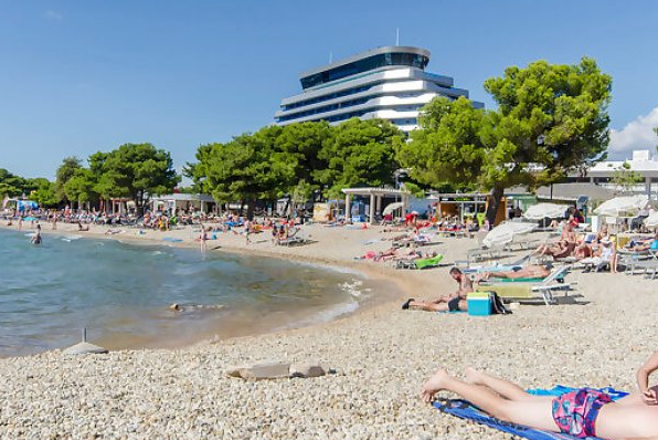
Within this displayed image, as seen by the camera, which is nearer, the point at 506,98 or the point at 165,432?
the point at 165,432

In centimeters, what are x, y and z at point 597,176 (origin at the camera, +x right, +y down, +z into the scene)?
(2969, -481, 6472)

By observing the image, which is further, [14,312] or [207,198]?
[207,198]

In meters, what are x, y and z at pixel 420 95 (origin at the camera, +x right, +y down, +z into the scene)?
(12.12, -16.52, 78.03)

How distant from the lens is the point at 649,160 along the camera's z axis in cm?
5895

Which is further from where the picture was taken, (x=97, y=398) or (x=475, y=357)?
(x=475, y=357)

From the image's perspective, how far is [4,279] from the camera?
19.9m

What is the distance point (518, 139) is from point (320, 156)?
24314 mm

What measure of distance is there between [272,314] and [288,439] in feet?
28.4

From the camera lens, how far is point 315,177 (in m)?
49.5

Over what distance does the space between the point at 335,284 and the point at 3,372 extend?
12173 mm

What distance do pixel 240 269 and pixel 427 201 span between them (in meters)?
26.6

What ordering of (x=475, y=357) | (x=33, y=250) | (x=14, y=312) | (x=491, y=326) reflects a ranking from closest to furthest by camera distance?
(x=475, y=357) < (x=491, y=326) < (x=14, y=312) < (x=33, y=250)

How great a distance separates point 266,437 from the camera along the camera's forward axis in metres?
4.35

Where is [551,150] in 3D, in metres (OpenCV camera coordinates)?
(10.52, -3.26, 27.72)

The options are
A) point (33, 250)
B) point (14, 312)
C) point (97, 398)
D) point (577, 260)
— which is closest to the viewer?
point (97, 398)

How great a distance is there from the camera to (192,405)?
517cm

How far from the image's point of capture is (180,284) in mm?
18398

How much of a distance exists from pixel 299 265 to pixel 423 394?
1952 cm

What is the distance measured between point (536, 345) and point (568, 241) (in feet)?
38.9

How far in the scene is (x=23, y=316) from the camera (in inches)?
499

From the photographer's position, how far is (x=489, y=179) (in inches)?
1077

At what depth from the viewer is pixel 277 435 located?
439cm
